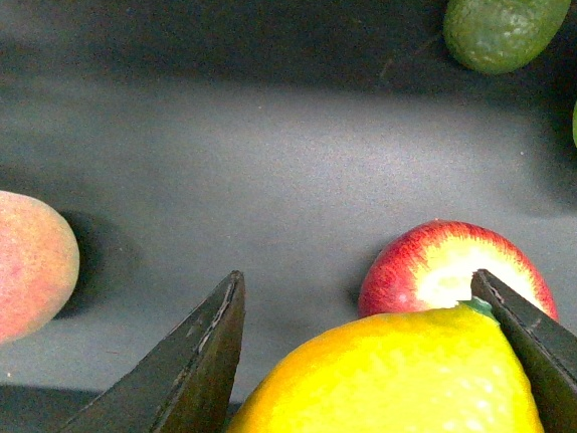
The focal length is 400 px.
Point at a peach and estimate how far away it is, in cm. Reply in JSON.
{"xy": [30, 263], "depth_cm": 17.9}
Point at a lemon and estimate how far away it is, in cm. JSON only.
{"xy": [402, 374], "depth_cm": 6.8}
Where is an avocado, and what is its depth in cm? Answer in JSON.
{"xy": [508, 6], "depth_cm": 20.3}
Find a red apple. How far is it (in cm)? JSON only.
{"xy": [442, 263], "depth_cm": 17.2}
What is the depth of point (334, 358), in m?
0.07
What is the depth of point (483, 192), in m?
0.24
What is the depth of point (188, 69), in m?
0.25
